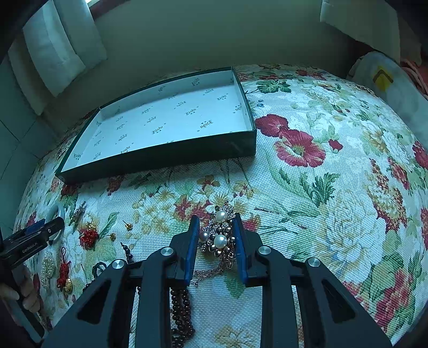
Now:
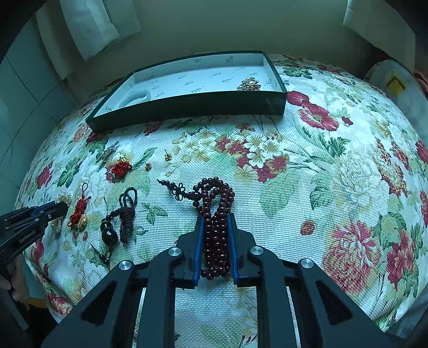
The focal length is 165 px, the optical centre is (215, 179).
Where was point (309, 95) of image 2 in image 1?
[288, 116]
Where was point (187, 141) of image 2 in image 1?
[146, 206]
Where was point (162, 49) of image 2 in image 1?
[131, 74]
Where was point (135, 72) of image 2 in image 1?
[101, 109]
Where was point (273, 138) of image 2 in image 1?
[241, 193]
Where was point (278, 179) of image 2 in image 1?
hidden
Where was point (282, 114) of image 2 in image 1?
[254, 155]
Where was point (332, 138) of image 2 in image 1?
[317, 178]
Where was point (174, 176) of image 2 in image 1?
[136, 250]
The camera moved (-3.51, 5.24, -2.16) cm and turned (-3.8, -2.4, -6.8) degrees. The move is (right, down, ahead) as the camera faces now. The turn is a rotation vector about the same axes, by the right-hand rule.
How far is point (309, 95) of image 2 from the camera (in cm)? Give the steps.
Same point in image 1: (288, 116)
Lens distortion: too large to triangulate
Depth by eye ~ 21.4 cm
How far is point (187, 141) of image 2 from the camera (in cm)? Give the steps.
Same point in image 1: (146, 206)
Lens distortion: too large to triangulate
Depth by eye ~ 18.6 cm
